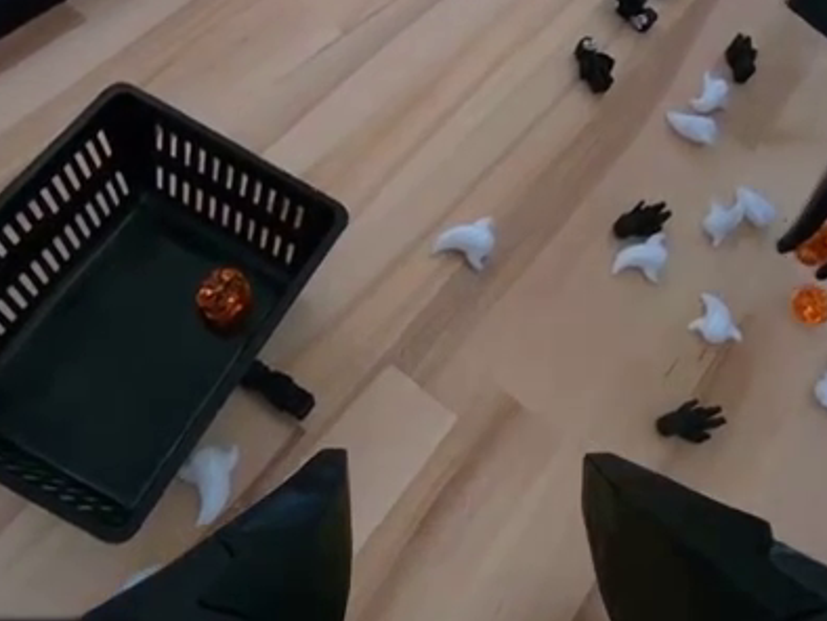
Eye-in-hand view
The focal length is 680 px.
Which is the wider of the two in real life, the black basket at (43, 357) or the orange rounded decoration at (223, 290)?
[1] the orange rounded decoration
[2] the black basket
2
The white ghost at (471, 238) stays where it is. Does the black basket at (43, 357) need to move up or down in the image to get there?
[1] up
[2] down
1
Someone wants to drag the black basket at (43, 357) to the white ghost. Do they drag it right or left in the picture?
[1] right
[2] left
1
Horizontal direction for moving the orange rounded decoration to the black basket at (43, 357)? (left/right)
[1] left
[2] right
1
